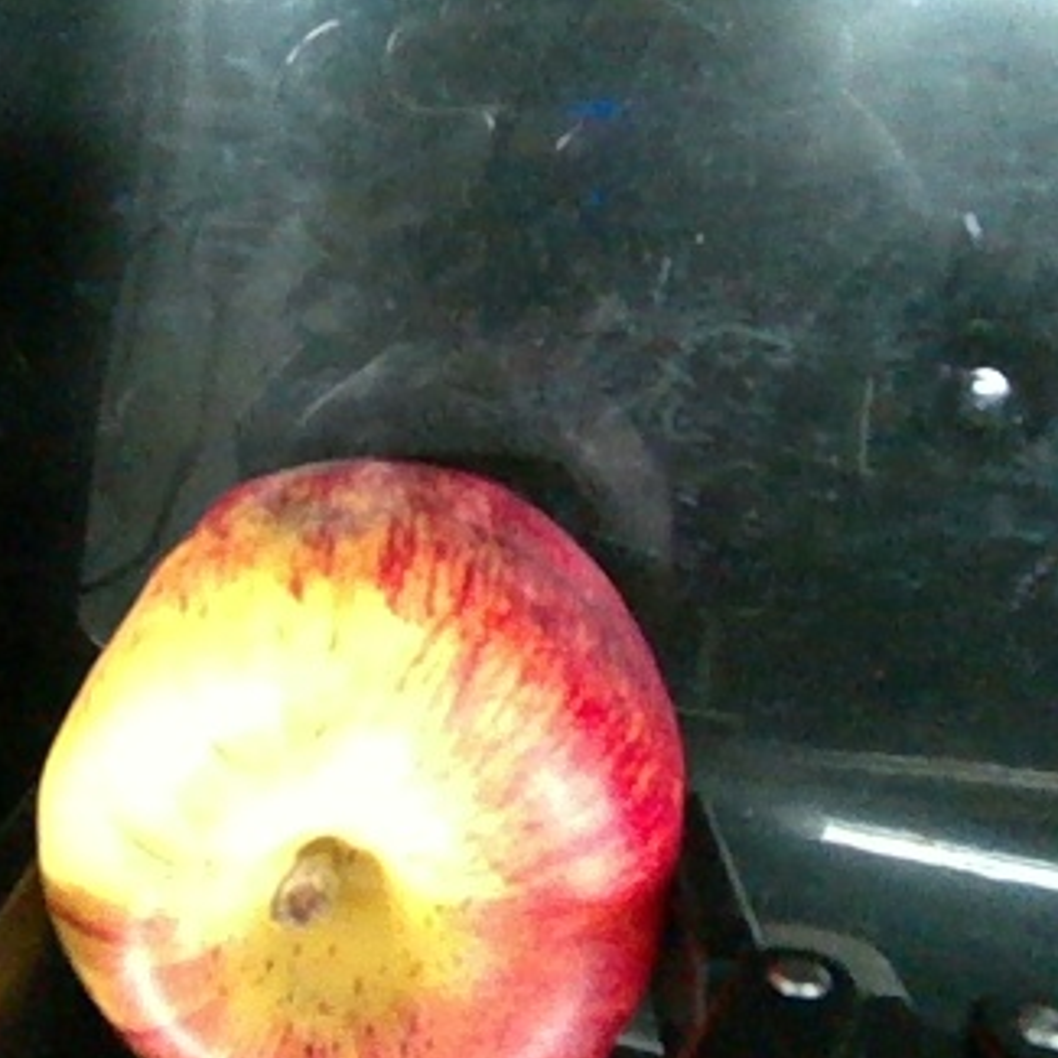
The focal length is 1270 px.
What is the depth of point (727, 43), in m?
0.155
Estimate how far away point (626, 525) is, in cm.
17.3
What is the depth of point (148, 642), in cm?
12.5
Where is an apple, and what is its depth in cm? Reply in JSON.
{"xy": [359, 786], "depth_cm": 11.9}
